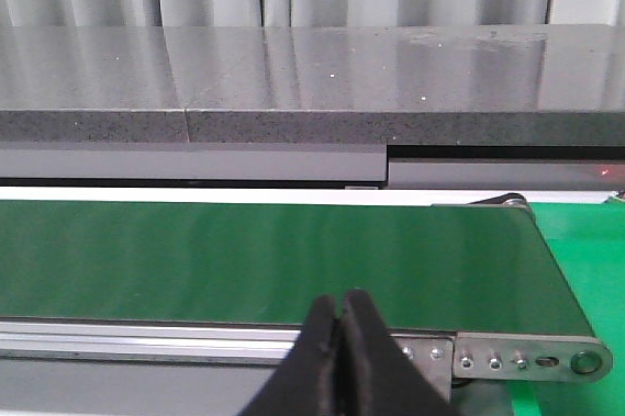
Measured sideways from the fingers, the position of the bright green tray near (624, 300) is 21.8 centimetres to the right.
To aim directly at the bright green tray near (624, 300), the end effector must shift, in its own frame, down.
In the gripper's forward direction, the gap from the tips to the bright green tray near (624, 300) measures 26.9 centimetres.
